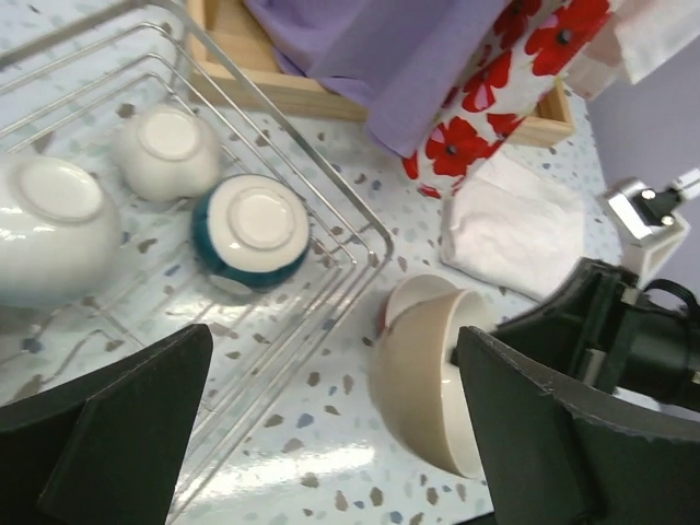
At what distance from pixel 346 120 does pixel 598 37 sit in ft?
1.00

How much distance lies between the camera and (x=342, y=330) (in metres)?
0.47

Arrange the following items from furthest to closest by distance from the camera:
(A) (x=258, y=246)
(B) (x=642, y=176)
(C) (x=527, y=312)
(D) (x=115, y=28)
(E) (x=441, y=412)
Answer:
(B) (x=642, y=176) → (D) (x=115, y=28) → (A) (x=258, y=246) → (C) (x=527, y=312) → (E) (x=441, y=412)

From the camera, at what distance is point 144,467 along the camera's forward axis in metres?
0.10

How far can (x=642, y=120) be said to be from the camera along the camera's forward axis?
2.462 feet

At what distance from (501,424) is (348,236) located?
0.41m

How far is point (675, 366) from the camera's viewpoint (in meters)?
0.26

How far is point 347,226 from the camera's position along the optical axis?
19.74 inches

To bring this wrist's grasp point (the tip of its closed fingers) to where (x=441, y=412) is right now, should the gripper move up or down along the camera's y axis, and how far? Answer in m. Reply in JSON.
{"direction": "down", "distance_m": 0.053}

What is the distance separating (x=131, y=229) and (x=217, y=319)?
118 millimetres

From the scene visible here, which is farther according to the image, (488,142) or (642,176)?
(642,176)

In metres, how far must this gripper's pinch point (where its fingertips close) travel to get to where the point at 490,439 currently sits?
0.06

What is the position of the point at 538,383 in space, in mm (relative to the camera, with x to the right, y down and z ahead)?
(40, 26, 92)

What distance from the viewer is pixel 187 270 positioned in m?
0.42

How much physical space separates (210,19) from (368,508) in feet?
1.84

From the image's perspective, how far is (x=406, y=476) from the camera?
1.528 ft

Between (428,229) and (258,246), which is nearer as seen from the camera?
(258,246)

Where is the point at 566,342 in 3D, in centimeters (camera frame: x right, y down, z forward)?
(14.1, 5.2, 28.6)

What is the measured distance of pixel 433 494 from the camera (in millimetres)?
474

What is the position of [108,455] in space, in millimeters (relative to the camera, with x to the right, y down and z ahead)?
(-51, 39, 87)

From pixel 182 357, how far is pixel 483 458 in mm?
92

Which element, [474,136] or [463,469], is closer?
[463,469]

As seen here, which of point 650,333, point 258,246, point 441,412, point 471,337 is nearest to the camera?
point 471,337

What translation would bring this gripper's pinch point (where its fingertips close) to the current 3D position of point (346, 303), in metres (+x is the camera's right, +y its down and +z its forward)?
(-0.004, 0.018, 0.336)

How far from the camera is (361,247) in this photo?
1.675 ft

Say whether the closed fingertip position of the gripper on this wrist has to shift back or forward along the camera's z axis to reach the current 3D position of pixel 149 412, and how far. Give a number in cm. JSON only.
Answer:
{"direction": "back", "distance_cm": 4.4}
